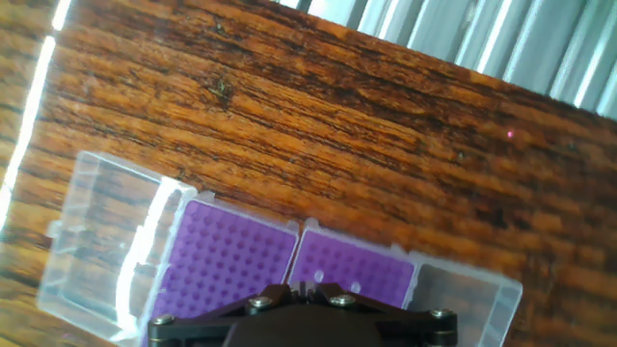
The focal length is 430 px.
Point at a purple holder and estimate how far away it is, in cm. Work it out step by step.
Pixel: (337, 258)
Edge pixels: (297, 253), (411, 279)
Span in pixels = sqrt((411 - 297)**2 + (279 - 253)**2) = 117 px
Physical span ~ 8.5 cm
Depth = focal length * physical span / span in pixels = 430 * 8.5 / 117 = 31.2 cm
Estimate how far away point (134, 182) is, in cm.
36.6
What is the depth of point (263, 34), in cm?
35.5
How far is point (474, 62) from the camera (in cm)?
35.1
